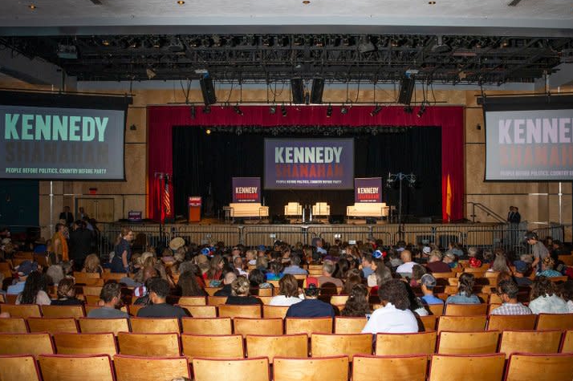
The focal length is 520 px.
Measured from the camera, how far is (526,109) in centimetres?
1167

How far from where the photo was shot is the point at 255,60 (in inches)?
542

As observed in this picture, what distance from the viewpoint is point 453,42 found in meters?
12.5

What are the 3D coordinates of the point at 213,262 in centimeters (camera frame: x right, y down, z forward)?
(-114, 114, 829)

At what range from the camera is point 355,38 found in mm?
12321

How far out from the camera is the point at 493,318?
5.01m

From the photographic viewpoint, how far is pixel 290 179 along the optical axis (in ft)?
68.6

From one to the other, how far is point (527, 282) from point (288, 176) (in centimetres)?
1375

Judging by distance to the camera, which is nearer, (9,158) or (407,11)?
(407,11)

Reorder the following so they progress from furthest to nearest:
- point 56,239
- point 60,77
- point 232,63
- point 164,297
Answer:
1. point 60,77
2. point 232,63
3. point 56,239
4. point 164,297

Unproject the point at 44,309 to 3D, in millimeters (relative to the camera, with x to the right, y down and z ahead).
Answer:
(-2632, 1293, 5830)

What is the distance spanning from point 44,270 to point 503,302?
8.36 metres

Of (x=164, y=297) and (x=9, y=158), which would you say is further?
(x=9, y=158)

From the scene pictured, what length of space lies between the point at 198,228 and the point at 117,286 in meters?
11.4

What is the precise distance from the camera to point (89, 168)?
12462mm

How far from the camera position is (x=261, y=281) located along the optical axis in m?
7.49

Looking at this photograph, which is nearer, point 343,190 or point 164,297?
point 164,297

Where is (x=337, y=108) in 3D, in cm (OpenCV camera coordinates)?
(185, -297, 1853)

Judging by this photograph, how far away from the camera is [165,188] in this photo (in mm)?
18415

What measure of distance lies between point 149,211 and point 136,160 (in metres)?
1.83

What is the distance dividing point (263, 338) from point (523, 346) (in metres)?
2.17

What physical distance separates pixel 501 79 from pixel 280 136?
28.6ft

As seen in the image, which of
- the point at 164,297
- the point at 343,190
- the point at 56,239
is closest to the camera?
the point at 164,297
